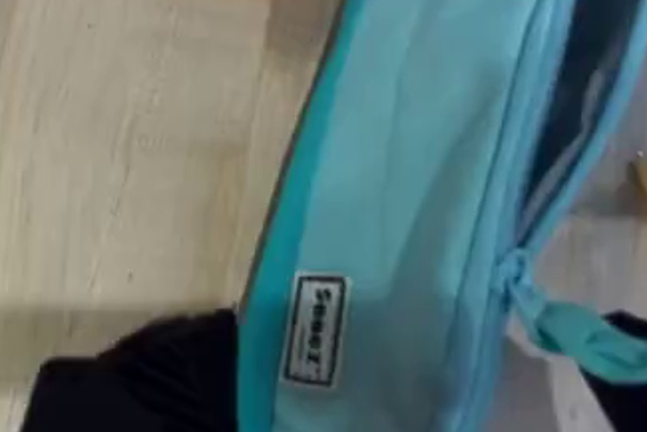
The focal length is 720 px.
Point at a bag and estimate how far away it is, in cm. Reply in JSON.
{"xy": [474, 86], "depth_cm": 19.1}
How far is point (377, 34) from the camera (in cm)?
22.8
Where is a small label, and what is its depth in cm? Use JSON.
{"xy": [319, 295], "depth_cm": 21.7}
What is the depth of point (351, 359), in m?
0.205
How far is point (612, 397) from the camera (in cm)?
17.4
